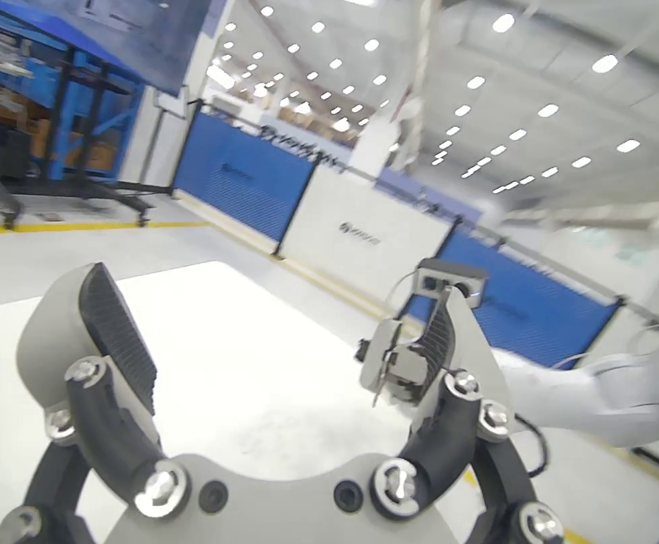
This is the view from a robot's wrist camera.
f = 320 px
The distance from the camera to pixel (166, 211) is 2.95 meters.
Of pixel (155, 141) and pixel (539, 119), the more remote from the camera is pixel (539, 119).
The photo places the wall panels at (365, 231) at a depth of 3.04 meters.
